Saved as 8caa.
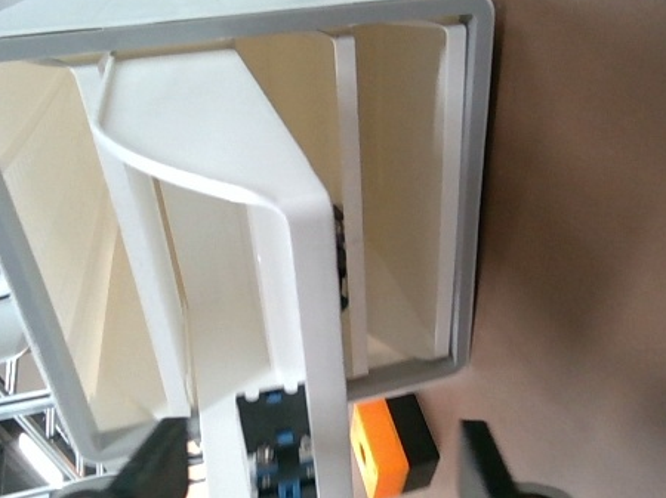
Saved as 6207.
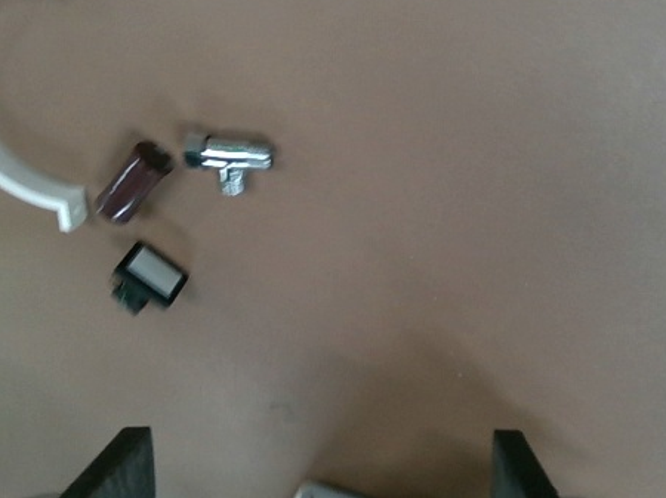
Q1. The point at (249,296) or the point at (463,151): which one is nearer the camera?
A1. The point at (463,151) is closer to the camera.

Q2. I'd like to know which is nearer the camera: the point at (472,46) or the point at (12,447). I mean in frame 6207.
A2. The point at (472,46) is the nearer one.

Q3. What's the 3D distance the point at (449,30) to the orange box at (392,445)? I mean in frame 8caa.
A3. The distance is about 384 millimeters.

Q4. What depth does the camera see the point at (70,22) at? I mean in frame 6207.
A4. Approximately 369 millimeters.

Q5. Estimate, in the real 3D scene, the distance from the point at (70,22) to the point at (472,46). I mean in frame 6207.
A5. My estimate is 253 millimeters.

